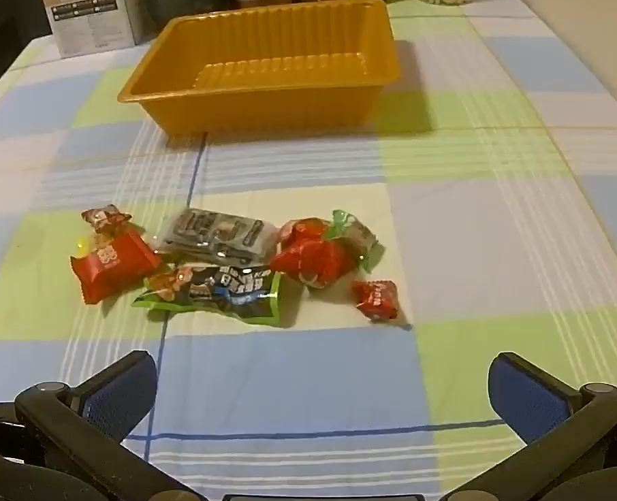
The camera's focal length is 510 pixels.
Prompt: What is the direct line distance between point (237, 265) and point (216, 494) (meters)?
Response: About 0.169 m, straight-line.

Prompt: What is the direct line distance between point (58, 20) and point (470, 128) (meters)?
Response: About 0.607 m, straight-line.

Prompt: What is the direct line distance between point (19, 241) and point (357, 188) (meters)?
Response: About 0.317 m, straight-line.

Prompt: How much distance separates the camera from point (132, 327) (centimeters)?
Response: The depth is 35.3 cm.

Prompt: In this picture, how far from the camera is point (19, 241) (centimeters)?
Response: The depth is 42.5 cm.

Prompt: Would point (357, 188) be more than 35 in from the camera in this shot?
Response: No.

